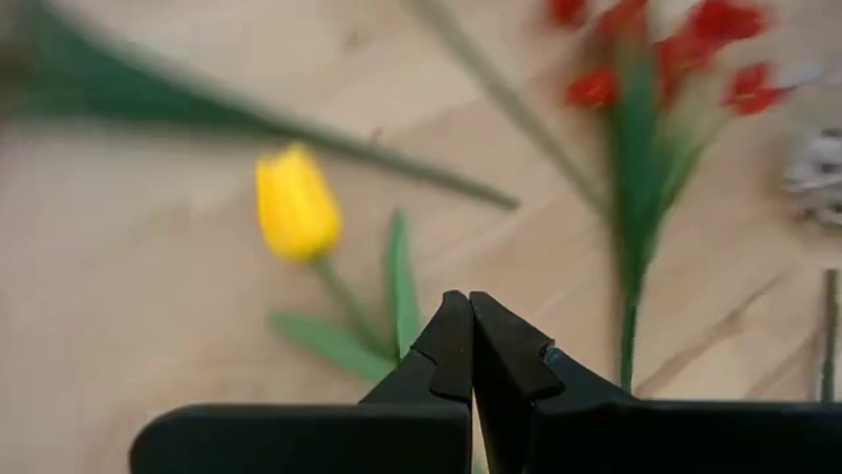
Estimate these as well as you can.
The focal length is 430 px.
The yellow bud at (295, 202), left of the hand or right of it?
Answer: My answer: left.
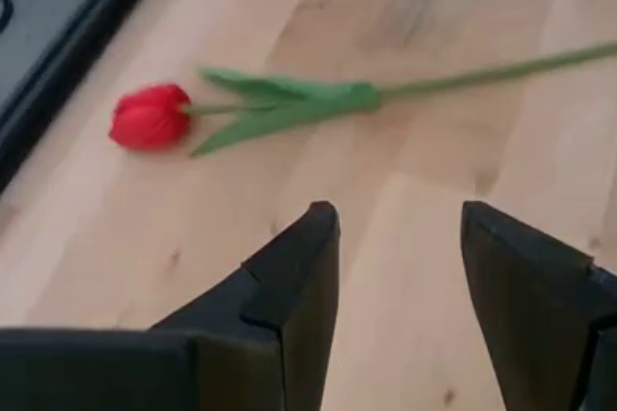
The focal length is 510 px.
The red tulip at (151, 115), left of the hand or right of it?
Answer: My answer: left.
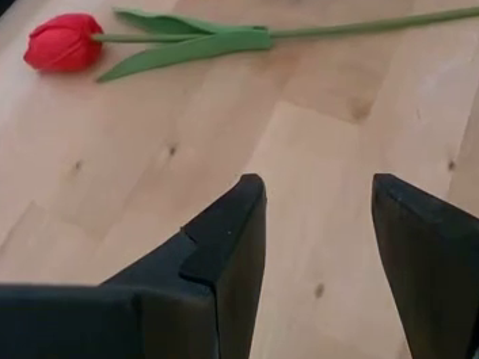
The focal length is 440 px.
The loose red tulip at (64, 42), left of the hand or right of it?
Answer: My answer: left.
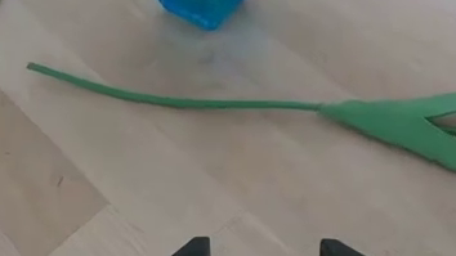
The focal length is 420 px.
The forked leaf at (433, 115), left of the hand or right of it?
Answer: My answer: right.
